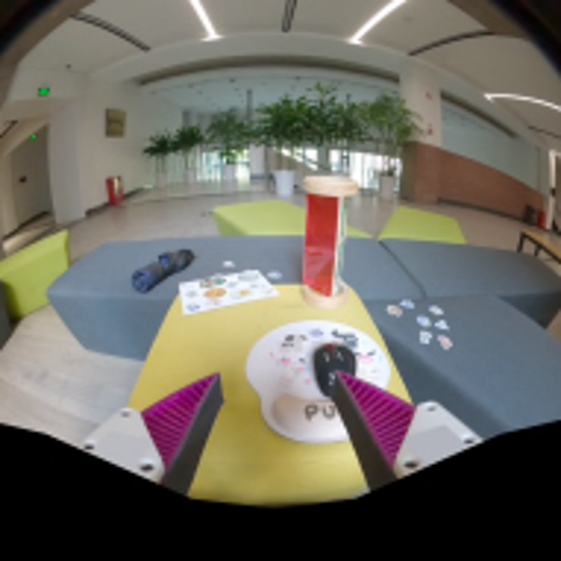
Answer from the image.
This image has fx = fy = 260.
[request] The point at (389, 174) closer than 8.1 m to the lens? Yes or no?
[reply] Yes
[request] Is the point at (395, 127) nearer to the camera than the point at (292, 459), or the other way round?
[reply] point at (292, 459)
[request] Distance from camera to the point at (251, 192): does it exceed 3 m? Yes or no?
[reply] Yes
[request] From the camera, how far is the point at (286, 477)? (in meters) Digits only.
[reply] 0.23
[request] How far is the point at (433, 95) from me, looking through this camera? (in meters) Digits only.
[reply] 3.18
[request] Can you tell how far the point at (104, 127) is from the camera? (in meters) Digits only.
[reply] 3.55
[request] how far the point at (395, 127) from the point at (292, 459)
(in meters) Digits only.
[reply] 4.78
